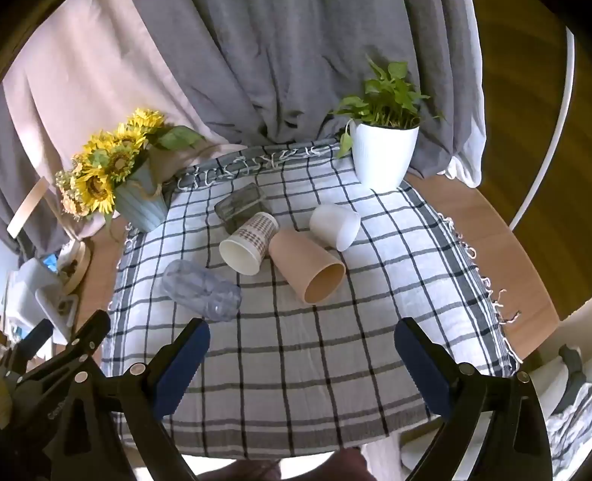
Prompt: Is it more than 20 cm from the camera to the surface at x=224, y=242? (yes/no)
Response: Yes

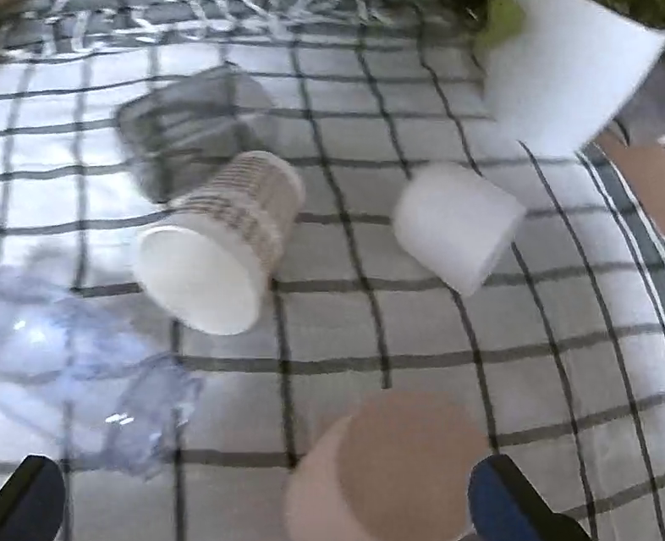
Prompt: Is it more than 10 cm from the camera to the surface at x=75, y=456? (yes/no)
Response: Yes

